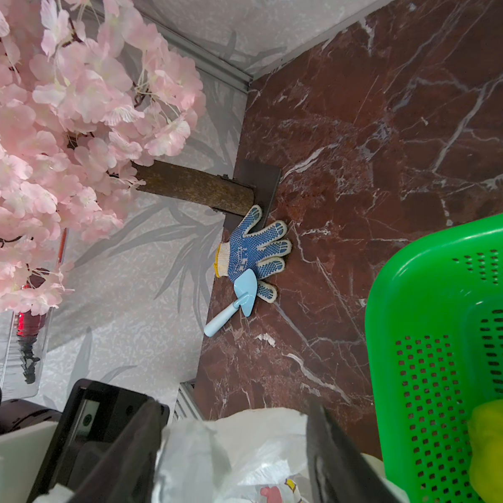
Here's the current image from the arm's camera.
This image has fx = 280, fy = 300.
**Which way should I jog the tool to line it up with the blue-dotted knit work glove, left or right?**
right

**Guess how far the blue-dotted knit work glove is from the lens. I need it in inches. Leave out the unit.**
20.7

**fingertips to the pale blue plastic scoop under 13 inches?**
No.

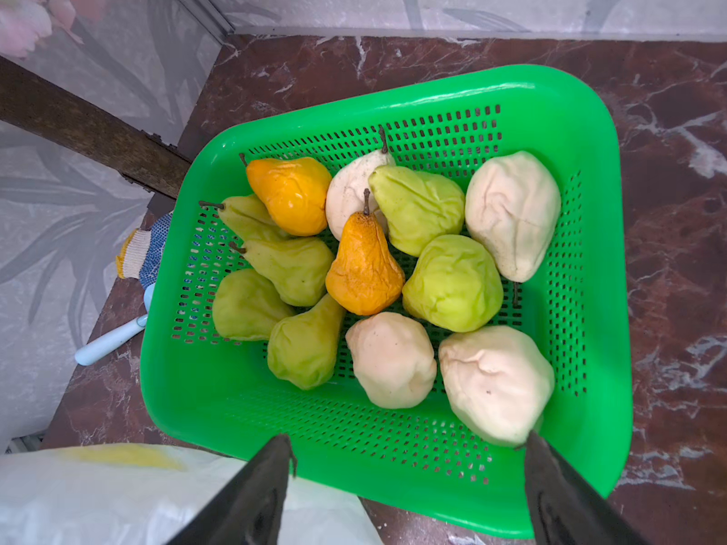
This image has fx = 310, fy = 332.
**Which way should I jog the tool to line it up with the green pear at (303, 341), left or right?**
left

**Guess how far the green pear at (303, 341) is from the lens. I need it in inches. Leave out the unit.**
10.1

